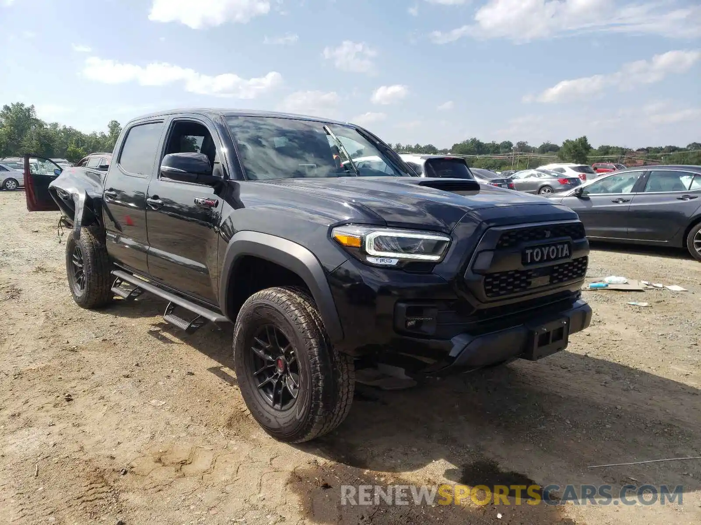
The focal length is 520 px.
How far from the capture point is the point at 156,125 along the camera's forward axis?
14.6 feet

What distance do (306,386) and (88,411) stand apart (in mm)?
1635

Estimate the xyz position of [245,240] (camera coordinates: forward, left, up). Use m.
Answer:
(3.04, 0.62, 0.13)

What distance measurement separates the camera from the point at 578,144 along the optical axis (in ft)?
146

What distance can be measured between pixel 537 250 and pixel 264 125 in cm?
214

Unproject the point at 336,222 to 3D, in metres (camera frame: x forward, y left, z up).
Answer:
(2.60, 0.07, 0.20)

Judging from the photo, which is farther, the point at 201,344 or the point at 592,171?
the point at 592,171

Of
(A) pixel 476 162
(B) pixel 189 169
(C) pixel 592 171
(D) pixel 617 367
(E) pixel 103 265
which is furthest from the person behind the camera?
(A) pixel 476 162

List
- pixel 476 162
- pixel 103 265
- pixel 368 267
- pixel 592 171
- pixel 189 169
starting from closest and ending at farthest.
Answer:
1. pixel 368 267
2. pixel 189 169
3. pixel 103 265
4. pixel 592 171
5. pixel 476 162

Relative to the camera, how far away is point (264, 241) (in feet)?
9.55

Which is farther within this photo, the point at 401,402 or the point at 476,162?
the point at 476,162

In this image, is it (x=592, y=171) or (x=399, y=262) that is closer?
(x=399, y=262)

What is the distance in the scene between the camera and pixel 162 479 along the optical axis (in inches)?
104

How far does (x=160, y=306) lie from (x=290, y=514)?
398 cm

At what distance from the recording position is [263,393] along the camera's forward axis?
3125 millimetres

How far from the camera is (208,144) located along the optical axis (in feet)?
12.5

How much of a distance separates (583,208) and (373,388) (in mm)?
7561

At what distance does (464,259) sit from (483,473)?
117cm

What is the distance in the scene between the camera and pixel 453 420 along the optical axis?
130 inches

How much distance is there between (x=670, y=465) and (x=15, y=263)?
8.75 metres

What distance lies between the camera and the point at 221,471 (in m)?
2.72

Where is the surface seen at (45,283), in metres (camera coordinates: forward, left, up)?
(6.75, 3.98, -0.27)

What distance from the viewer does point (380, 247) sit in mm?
2486
